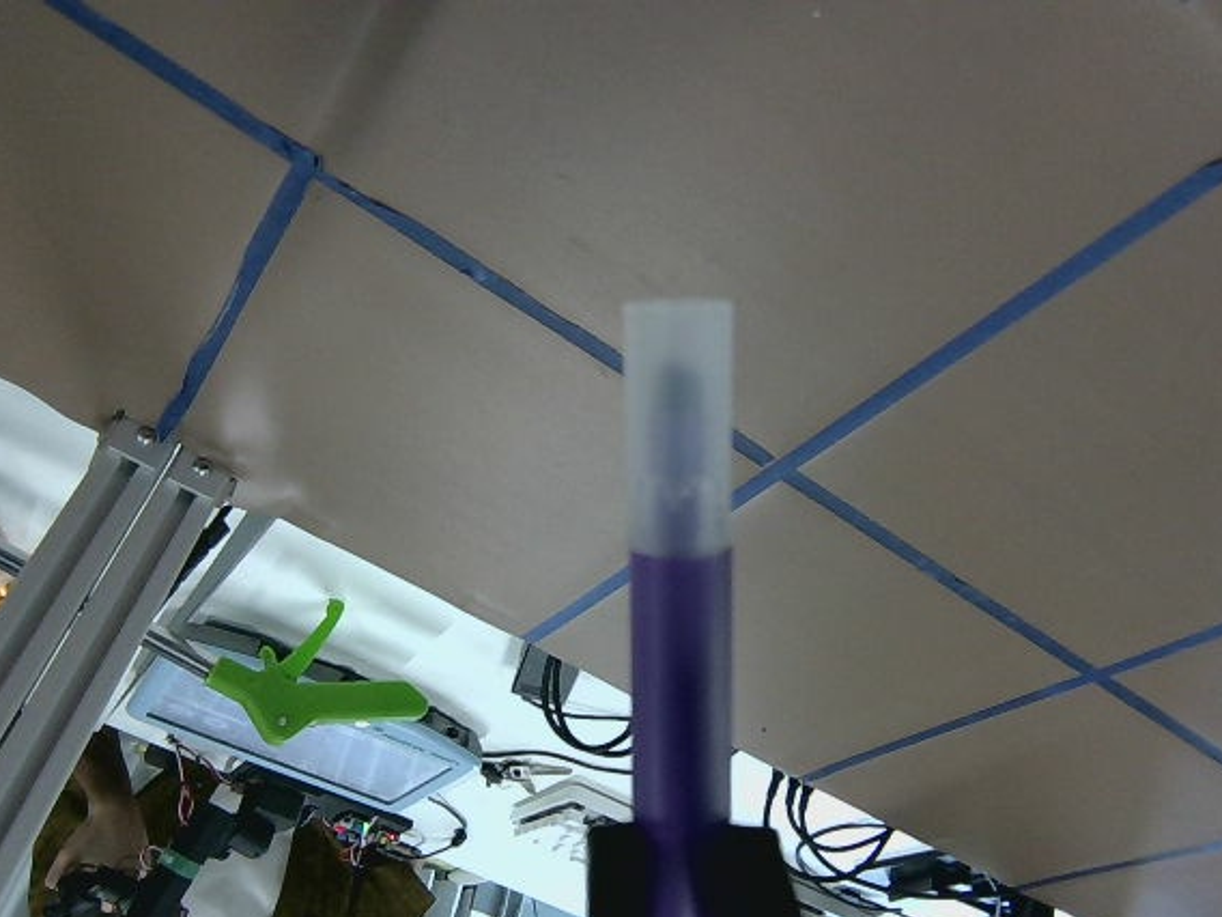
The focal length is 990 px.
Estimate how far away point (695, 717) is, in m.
0.15
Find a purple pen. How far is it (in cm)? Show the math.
Pixel: (676, 339)
Edges: (633, 666), (728, 666)
Size in the image = 728 − 633 = 95 px
True size ≈ 1.4 cm
Distance from the camera = focal length × true size ÷ size in the image = 990 × 1.4 ÷ 95 = 14.6 cm
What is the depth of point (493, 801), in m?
1.07
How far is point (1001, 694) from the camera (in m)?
0.59
